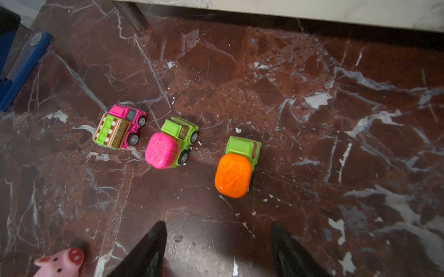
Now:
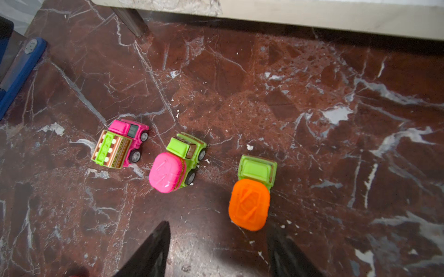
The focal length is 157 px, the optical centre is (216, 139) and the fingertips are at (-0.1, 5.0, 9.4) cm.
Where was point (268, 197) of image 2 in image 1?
[249, 168]
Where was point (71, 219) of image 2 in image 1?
[73, 198]
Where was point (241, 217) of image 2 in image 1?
[224, 186]
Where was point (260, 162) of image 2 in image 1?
[244, 140]
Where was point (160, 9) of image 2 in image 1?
[156, 2]
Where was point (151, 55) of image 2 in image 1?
[149, 47]
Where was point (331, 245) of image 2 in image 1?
[308, 215]
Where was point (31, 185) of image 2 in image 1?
[36, 167]
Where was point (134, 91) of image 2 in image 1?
[133, 81]
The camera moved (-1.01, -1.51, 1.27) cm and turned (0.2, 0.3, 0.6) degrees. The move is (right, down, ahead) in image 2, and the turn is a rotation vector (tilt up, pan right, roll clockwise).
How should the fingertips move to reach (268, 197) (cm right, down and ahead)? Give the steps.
Match in image 1: (249, 168)
Lens distortion: small, but non-square pixels can throw off triangulation
Depth by eye ≈ 10.3 cm
Right of the camera ≈ 3.4 cm
Down from the camera ≈ 3.6 cm
From the fingertips = (right, down, depth) − fingertips = (3.4, 3.6, 10.3) − (-0.1, 5.0, 9.4) = (3.5, -1.4, 0.9) cm
If I closed now, would that point be between the fingertips? maybe
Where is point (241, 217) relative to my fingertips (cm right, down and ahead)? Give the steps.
Match in image 1: (224, 186)
Lens distortion: small
Corrected for the turn = (224, 186) rotated by (-0.2, -0.3, -0.6) degrees = (224, 187)
Disparity in y = 187 − 217 = -30 px
Pixels from centre = 187 − 139 = 48 px
Depth = (focal length × move down − pixels from centre × move ahead) ÷ disparity = (157 × (-1.51) − 48 × 1.27) ÷ (-30) = (-237.07 − 60.96) ÷ (-30) = -298.03 ÷ (-30) = 9.9 cm
Right of the camera ≈ 1.6 cm
Down from the camera ≈ 4.6 cm
From the fingertips = (right, down, depth) − fingertips = (1.6, 4.6, 9.9) − (-0.1, 5.0, 9.4) = (1.7, -0.4, 0.5) cm
If I closed now, would that point be between the fingertips? maybe
